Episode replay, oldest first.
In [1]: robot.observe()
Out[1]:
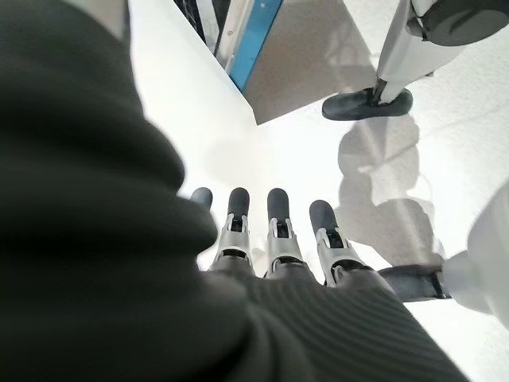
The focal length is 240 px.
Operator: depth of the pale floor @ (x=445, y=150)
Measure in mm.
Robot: 439 millimetres
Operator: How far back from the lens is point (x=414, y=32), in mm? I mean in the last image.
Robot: 255 millimetres
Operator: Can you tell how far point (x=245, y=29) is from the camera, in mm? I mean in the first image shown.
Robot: 362 millimetres
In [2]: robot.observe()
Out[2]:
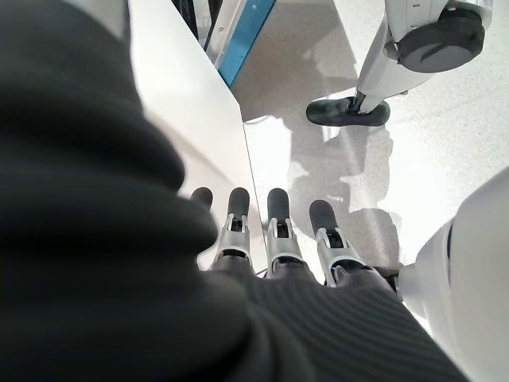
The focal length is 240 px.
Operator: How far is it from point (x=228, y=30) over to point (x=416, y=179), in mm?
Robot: 449 millimetres
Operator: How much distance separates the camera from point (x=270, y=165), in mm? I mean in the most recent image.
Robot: 546 millimetres
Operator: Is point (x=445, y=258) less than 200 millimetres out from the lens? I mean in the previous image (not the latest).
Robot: No
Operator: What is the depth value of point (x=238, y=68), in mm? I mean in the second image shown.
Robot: 437 millimetres
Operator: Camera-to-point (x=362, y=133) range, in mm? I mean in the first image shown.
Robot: 497 millimetres
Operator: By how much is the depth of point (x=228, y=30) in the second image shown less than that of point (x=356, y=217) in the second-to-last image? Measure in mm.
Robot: 88 millimetres
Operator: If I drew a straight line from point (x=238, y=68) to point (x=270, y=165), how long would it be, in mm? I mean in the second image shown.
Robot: 214 millimetres
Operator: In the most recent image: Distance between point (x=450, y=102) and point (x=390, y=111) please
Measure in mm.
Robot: 115 millimetres
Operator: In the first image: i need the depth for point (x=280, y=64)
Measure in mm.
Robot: 608 millimetres
